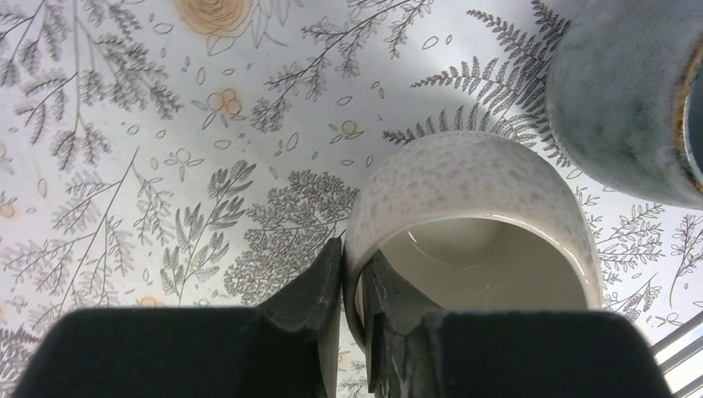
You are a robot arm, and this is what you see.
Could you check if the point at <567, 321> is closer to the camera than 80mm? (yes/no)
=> Yes
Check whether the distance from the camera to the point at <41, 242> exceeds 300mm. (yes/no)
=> No
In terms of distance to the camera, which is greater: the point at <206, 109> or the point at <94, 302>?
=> point at <94, 302>
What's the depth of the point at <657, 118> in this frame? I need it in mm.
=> 109
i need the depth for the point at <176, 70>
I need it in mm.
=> 184
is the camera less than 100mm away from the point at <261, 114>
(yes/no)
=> No
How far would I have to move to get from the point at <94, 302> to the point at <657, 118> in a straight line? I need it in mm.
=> 306
